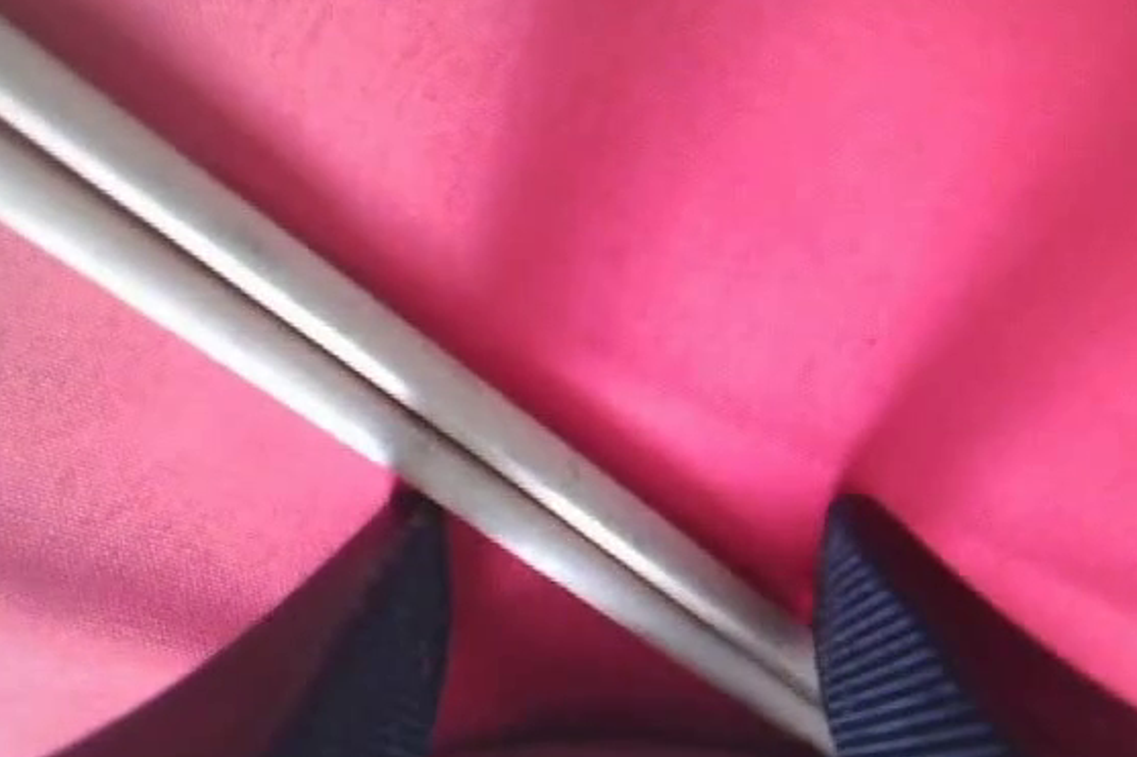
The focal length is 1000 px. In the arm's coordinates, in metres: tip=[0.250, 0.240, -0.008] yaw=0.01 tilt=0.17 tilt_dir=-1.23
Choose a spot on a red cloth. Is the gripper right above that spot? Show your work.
Red cloth: pixel (837, 147)
Spot straight below the gripper: (641, 572)
Offset right in the image ≈ 0.018 m
Offset up in the image ≈ 0.053 m
Image right, in the arm's axes = (cos(yaw), sin(yaw)) = (cos(0.01), sin(0.01)) = (1.000, 0.010)
Image up, in the arm's axes = (-sin(yaw), cos(yaw)) = (-0.010, 1.000)
Move = offset right × image right + offset up × image up = 0.018 × (1.000, 0.010) + 0.053 × (-0.010, 1.000) = (0.017, 0.053) m
Target = tip + move = (0.250, 0.240) + (0.017, 0.053) = (0.267, 0.293) m
Distance to move = √(0.017² + 0.053²) = 0.056 m
Lined up (within 0.02 m)? 0.056 ≥ 0.02, so no
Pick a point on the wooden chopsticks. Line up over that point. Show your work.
Wooden chopsticks: pixel (288, 333)
Spot straight below the gripper: (641, 572)
Offset right in the image ≈ -0.037 m
Offset up in the image ≈ 0.034 m
Image right, in the arm's axes = (cos(yaw), sin(yaw)) = (cos(0.01), sin(0.01)) = (1.000, 0.010)
Image up, in the arm's axes = (-sin(yaw), cos(yaw)) = (-0.010, 1.000)
Move = offset right × image right + offset up × image up = -0.037 × (1.000, 0.010) + 0.034 × (-0.010, 1.000) = (-0.037, 0.034) m
Target = tip + move = (0.250, 0.240) + (-0.037, 0.034) = (0.213, 0.274) m
Distance to move = √((-0.037)² + 0.034²) = 0.050 m
Lined up before the move (within 0.02 m)? 0.050 ≥ 0.02, so no
